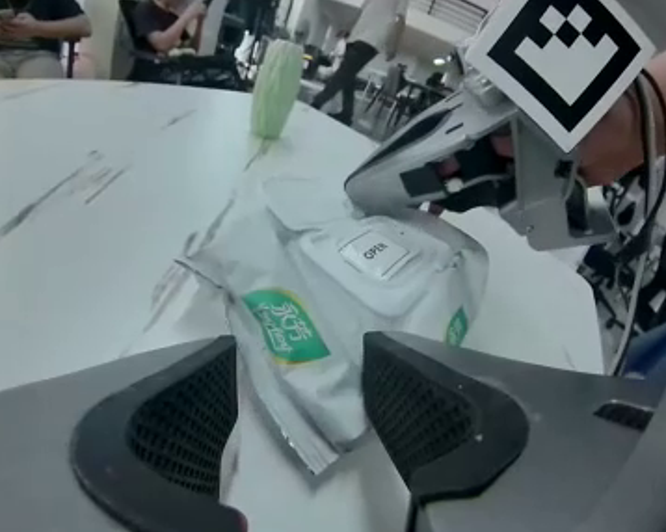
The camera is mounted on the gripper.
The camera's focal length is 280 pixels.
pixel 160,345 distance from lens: 0.11 m
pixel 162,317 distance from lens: 0.12 m
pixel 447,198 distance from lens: 0.18 m
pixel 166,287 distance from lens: 0.13 m
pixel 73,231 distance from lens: 0.12 m
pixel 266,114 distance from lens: 0.31 m
